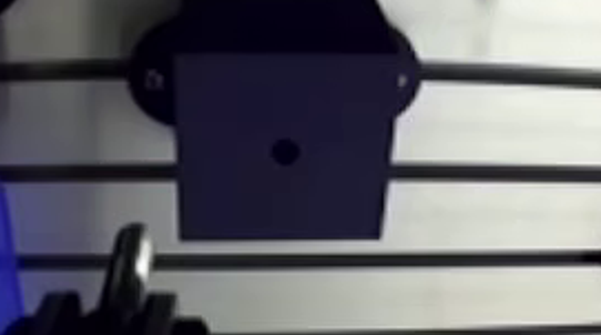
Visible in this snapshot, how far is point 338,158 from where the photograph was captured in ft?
0.962

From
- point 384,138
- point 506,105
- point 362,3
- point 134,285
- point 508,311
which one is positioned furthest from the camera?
point 508,311

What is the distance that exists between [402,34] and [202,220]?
4.54 inches

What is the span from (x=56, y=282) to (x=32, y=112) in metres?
0.093

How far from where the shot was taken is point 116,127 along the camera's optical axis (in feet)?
1.175

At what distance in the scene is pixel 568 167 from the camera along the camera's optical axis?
0.396m

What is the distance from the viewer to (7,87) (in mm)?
344

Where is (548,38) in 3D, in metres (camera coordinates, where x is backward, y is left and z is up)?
(-0.352, -0.106, 0.056)

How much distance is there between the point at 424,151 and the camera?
37.7 cm

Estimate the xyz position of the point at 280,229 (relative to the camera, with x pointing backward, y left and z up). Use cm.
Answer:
(-30.6, 0.7, -2.2)

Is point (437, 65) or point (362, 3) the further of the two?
point (437, 65)

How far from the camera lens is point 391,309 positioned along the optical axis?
424mm

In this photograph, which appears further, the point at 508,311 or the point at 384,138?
the point at 508,311

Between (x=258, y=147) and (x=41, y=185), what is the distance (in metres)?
0.131

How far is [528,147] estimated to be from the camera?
38.0 centimetres

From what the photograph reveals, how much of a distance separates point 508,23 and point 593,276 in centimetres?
15.4

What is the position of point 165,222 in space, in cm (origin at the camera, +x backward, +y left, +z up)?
(-38.6, 6.2, -2.5)

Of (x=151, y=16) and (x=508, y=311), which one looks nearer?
(x=151, y=16)

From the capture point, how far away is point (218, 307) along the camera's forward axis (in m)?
0.414

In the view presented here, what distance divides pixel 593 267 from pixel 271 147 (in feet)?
0.710

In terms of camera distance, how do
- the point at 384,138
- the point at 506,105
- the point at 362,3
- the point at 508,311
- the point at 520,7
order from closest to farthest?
the point at 384,138, the point at 362,3, the point at 520,7, the point at 506,105, the point at 508,311

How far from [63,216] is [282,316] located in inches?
4.73

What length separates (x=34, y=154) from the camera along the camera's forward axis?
360 mm
